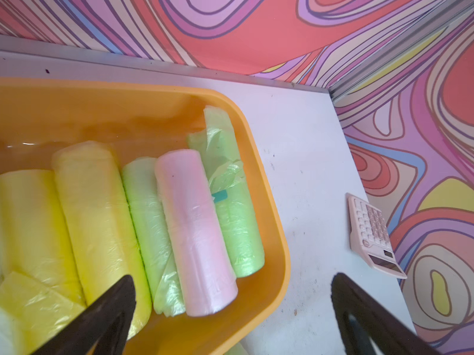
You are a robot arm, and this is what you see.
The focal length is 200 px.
> how far is the storage box at 11,120 away from the gripper tips
[cm] Digits only.
23
> How far would my fingertips travel in a straight line to get to the green roll at 215,143? [cm] Digits only.
14
> how far ahead along the gripper direction is the pink roll at 207,276
[cm] Digits only.
5
> What is the lateral distance, with direction, from the gripper tips to the pink roll at 207,276? [cm]
2 left
